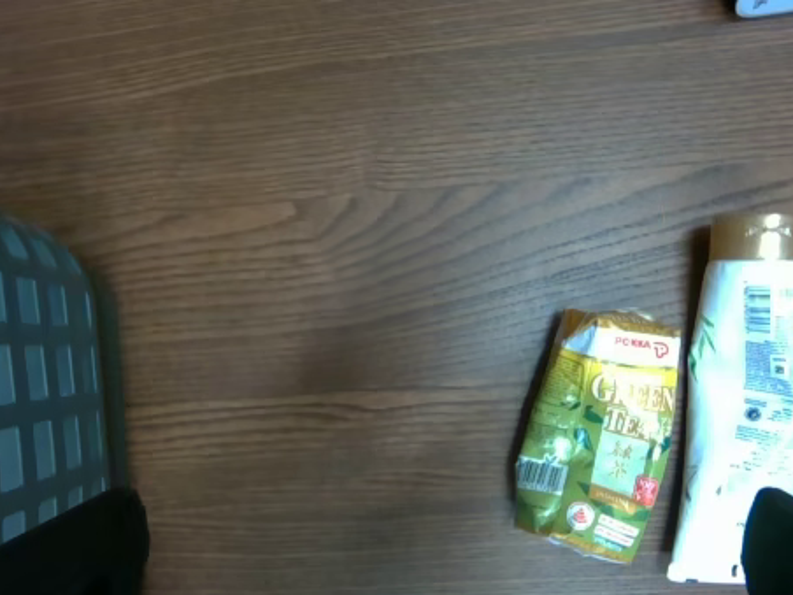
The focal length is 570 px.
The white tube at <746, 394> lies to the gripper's right.
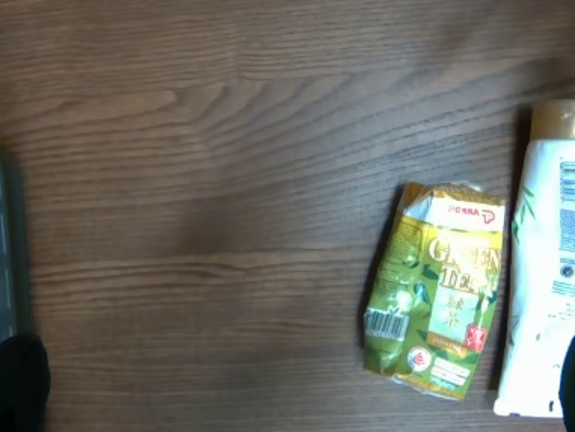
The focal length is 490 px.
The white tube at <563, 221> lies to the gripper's right.
